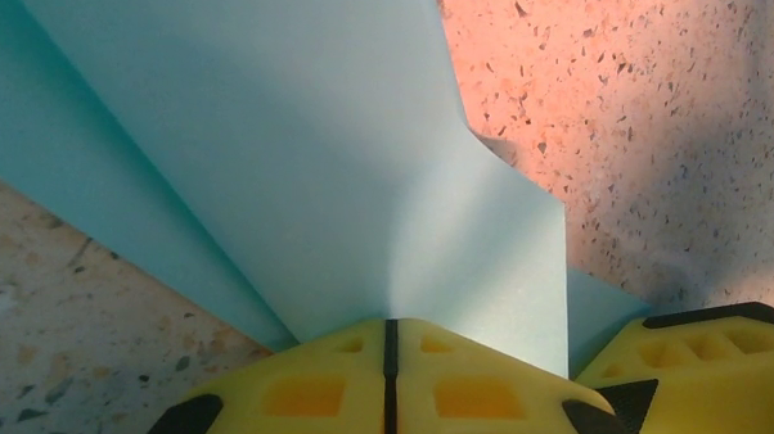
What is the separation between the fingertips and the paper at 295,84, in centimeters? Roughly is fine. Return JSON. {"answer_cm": 5}
